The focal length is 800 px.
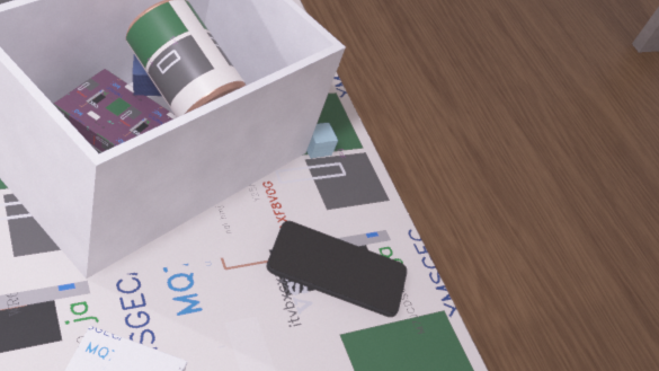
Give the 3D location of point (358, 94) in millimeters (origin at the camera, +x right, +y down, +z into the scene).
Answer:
(78, -242, 2103)

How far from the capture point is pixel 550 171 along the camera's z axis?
83.26 inches

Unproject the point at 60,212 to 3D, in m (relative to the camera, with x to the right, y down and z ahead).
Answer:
(-0.248, 0.025, 0.743)

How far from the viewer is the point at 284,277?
2.719ft

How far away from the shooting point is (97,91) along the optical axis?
0.834 metres

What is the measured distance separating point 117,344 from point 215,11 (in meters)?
0.522

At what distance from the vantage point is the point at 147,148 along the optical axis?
68.3cm

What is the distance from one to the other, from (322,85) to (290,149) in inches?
3.77

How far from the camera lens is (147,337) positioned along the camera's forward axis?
2.461 feet

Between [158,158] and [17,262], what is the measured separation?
0.180 m

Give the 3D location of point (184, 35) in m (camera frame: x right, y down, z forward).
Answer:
(-0.138, -0.143, 0.760)

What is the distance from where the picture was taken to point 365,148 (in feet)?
3.226

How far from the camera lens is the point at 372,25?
2.308 metres

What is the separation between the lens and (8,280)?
2.460ft

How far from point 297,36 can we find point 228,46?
129mm

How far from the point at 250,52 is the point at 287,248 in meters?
0.240

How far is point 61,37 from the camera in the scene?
80.4 cm
